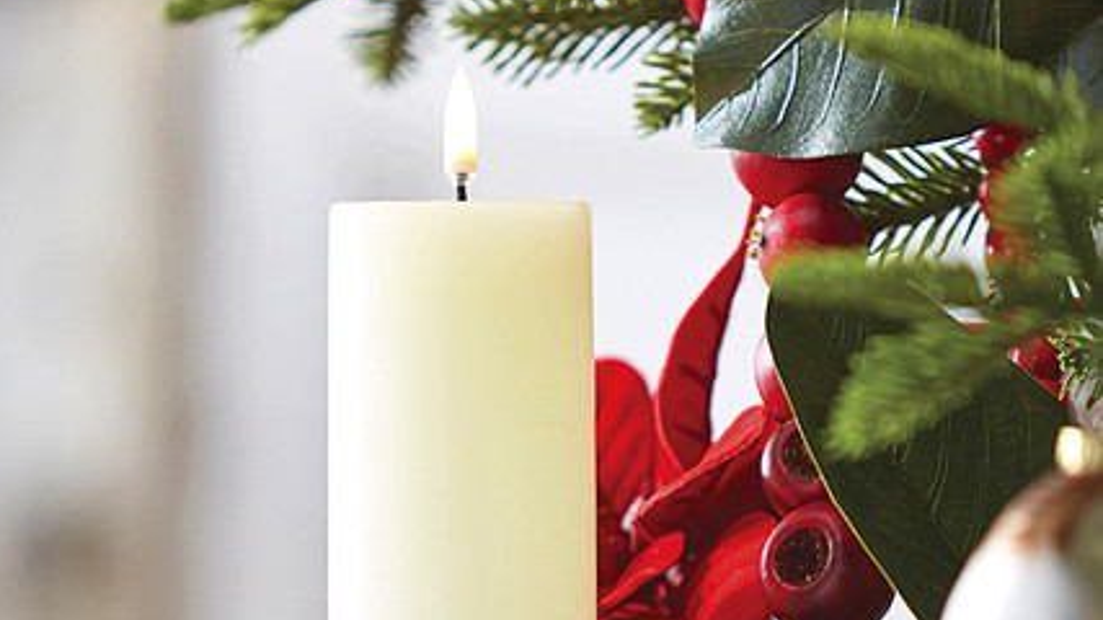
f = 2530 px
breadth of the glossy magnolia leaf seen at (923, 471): 6 centimeters
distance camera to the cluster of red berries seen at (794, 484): 52 centimeters
